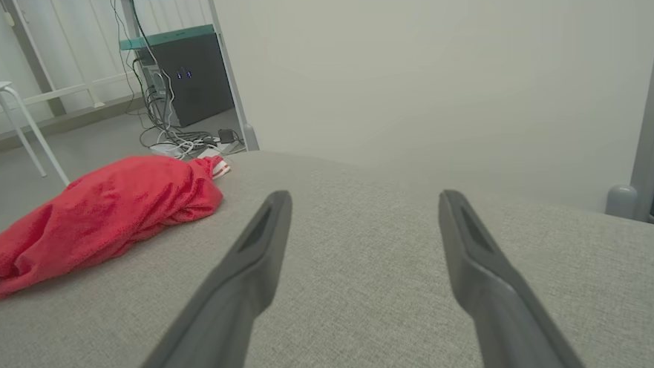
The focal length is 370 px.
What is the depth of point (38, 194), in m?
1.393
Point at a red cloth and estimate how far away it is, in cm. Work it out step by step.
Position in the image: (145, 194)
Edges: (57, 195), (89, 265)
Span in pixels = sqrt((89 - 57)^2 + (265 - 195)^2) = 77 px
Physical span ≈ 6.3 cm
Distance from the camera = focal length * physical span / span in pixels = 370 * 6.3 / 77 = 30.3 cm
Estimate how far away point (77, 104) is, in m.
2.196
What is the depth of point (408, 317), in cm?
21.2
